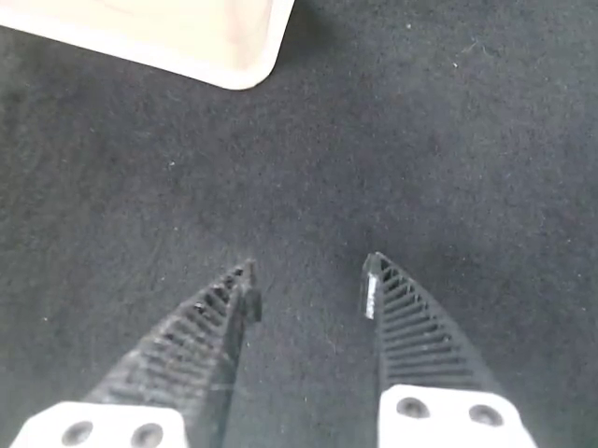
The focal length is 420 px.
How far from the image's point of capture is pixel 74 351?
18.3 cm

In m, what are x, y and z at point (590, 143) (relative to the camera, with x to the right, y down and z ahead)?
(0.138, -0.035, 0.198)

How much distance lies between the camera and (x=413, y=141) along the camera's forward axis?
197mm

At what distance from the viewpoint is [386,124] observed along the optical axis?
19.8cm

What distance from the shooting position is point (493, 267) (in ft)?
0.623

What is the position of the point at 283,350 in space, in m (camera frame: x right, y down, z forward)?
(-0.004, 0.058, 0.185)

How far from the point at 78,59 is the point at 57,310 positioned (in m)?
0.116

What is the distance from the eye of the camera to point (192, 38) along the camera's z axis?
199 millimetres

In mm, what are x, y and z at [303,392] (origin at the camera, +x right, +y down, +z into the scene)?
(4, 75, 182)

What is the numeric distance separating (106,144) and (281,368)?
12.8 centimetres

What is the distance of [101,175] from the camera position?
193 millimetres

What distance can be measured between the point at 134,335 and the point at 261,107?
0.383 ft

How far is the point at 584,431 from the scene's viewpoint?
0.593ft

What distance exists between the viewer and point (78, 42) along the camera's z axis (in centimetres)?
20.1

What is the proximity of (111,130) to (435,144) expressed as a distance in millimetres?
150

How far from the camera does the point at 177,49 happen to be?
19.9 cm

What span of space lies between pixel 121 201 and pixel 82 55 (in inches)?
2.88

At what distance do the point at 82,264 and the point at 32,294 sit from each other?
0.025 m
